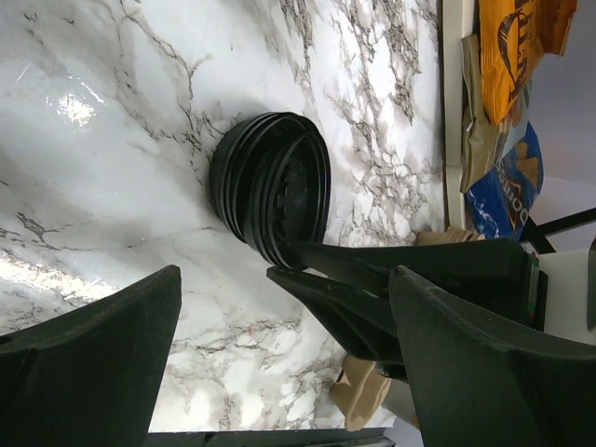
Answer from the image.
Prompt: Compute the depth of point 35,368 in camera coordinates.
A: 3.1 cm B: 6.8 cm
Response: B

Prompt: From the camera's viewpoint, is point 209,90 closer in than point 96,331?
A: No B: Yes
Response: A

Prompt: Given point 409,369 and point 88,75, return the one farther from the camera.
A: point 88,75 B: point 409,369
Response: A

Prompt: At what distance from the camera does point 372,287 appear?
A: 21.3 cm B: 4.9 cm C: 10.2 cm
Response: A

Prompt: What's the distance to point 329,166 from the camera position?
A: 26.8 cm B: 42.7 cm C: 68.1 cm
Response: A

